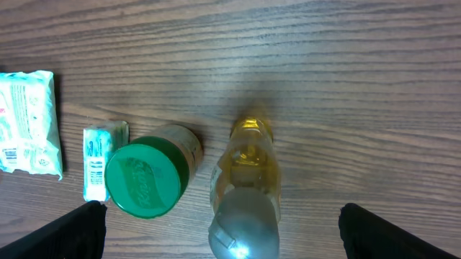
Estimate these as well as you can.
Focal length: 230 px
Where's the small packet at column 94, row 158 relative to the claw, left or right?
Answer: Left.
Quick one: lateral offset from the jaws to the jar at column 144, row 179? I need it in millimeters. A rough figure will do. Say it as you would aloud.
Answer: Left sixty-eight millimetres.
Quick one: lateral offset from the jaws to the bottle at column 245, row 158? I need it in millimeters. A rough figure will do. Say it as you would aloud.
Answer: Right ten millimetres.
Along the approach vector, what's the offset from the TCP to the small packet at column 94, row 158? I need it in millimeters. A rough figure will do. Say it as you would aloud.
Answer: One hundred eighteen millimetres.
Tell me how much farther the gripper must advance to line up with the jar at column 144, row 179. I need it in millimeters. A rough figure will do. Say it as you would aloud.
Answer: Eighty-one millimetres.
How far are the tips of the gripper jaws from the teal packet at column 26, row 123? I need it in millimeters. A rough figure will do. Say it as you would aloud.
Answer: Two hundred seventy-eight millimetres.
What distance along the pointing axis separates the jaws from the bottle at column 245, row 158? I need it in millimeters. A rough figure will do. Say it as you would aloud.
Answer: Forty-three millimetres.
